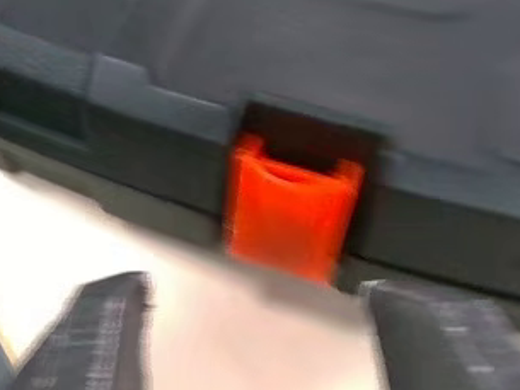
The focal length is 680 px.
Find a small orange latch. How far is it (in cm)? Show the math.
Pixel: (292, 212)
Opposite edges: (231, 191), (347, 225)
Apparent size = sqrt((347 - 231)^2 + (225 - 191)^2) = 121 px
Actual size: about 2.9 cm
Distance from the camera = focal length * actual size / apparent size = 680 * 2.9 / 121 = 16.3 cm
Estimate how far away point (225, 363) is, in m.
0.190
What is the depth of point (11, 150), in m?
0.203
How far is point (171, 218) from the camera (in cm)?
19.4
